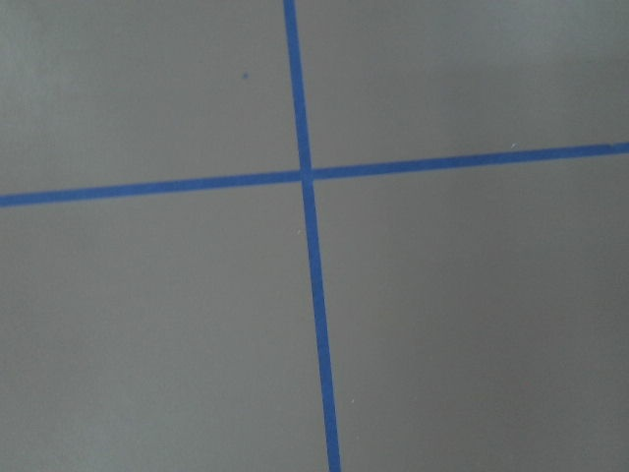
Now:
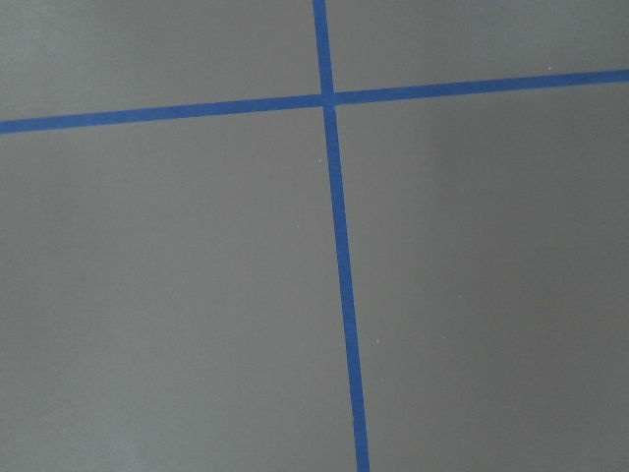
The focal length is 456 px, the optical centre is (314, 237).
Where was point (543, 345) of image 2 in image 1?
[523, 385]
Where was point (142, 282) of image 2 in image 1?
[138, 305]
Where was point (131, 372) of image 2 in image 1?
[123, 390]
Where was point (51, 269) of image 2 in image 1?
[51, 288]
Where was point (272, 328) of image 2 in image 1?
[261, 356]
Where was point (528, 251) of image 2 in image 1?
[512, 293]
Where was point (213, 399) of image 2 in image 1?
[201, 421]
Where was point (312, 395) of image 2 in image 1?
[296, 422]
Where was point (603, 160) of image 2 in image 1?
[590, 209]
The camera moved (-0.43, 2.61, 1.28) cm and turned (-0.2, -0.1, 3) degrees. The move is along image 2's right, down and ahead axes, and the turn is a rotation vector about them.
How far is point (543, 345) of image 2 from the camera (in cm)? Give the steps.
Match in image 1: (523, 385)
Lens distortion: small
With the camera's turn undone = (523, 385) rotated by (0.2, 0.1, -3) degrees = (531, 372)
Disparity in y = 372 − 345 = 27 px
Pixels from centre = 372 − 237 = 135 px
Depth = (focal length × move down − pixels from centre × move ahead) ÷ disparity = (456 × 2.61 − 135 × 1.28) ÷ 27 = (1190.16 − 172.8) ÷ 27 = 1017.36 ÷ 27 = 37.7 cm
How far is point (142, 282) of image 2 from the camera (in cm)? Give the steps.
Match in image 1: (138, 305)
Lens distortion: small
With the camera's turn undone = (138, 305) rotated by (0.2, 0.1, -3) degrees = (143, 312)
Disparity in y = 312 − 282 = 30 px
Pixels from centre = 312 − 237 = 75 px
Depth = (focal length × move down − pixels from centre × move ahead) ÷ disparity = (456 × 2.61 − 75 × 1.28) ÷ 30 = (1190.16 − 96) ÷ 30 = 1094.16 ÷ 30 = 36.5 cm
